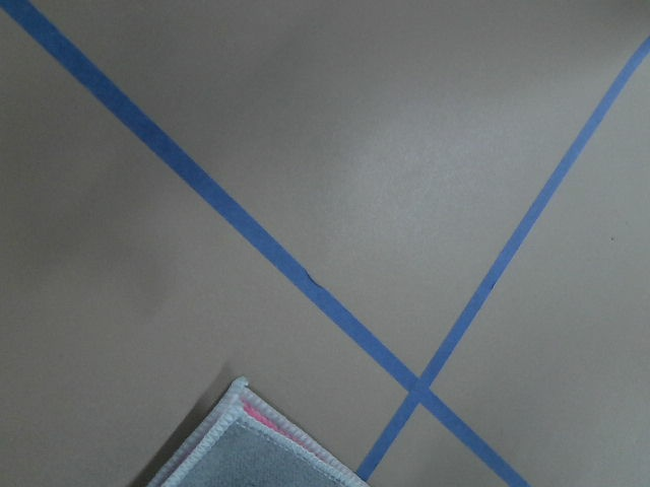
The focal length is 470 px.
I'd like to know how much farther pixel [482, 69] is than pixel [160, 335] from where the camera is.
78 millimetres.
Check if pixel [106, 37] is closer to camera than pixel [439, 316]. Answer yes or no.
Yes.
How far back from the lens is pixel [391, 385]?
273 millimetres.
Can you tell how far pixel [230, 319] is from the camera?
234 millimetres.
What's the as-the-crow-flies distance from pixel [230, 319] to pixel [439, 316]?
128 millimetres.
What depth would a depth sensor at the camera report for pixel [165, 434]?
222 millimetres.
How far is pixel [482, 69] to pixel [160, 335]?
247 millimetres.
